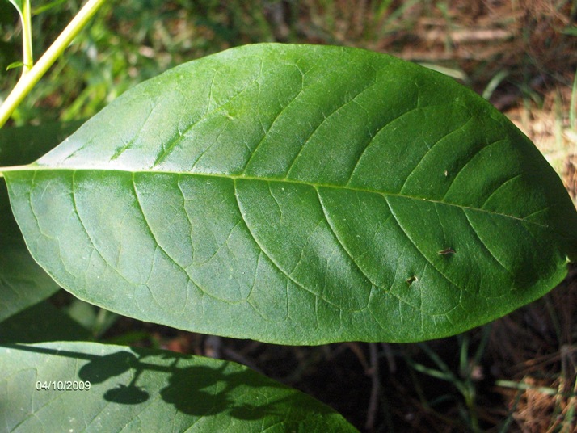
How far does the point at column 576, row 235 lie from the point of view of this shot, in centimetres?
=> 18.2
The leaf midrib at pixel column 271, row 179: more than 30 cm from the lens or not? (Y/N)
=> N.
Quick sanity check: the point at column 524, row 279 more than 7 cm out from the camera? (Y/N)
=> Y.
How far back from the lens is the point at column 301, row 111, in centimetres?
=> 18.6
